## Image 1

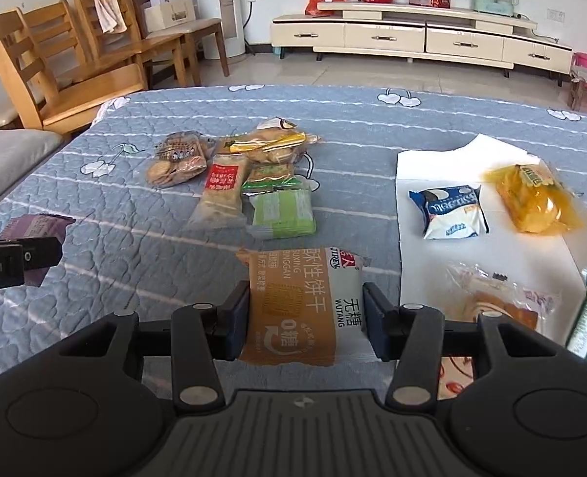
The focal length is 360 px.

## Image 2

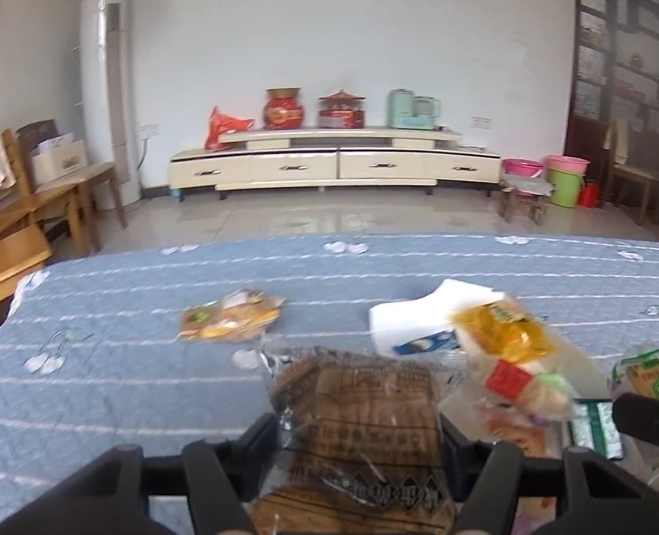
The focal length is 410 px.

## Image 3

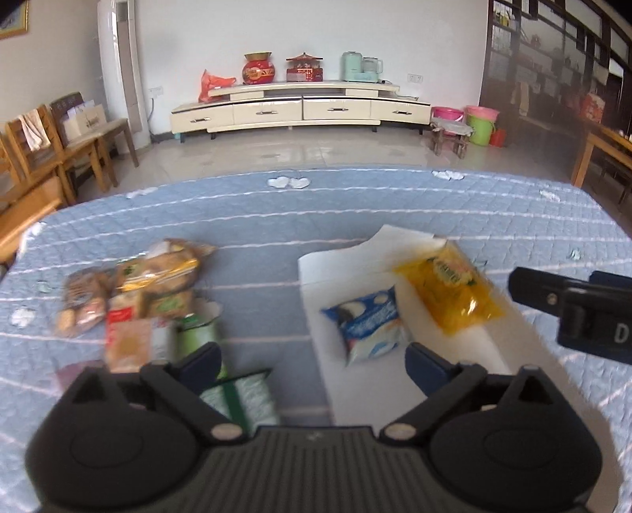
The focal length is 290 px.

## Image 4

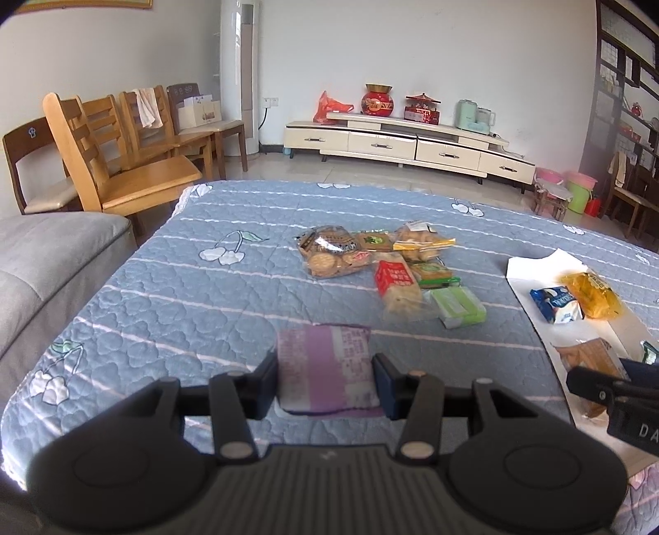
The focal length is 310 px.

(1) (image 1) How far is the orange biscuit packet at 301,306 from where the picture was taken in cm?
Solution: 12.6 cm
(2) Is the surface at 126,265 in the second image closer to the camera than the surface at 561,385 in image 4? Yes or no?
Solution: No
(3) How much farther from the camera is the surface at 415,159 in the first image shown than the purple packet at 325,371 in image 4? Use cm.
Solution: 22.2 cm
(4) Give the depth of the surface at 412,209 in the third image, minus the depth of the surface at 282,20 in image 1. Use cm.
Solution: -198.9 cm
